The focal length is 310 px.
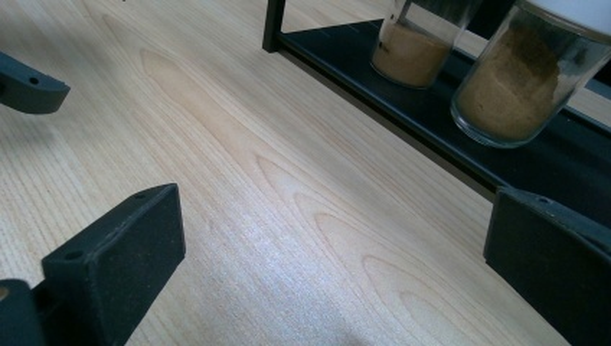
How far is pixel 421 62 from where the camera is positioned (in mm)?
128

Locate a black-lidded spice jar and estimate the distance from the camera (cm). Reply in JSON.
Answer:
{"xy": [414, 49], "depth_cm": 12.6}
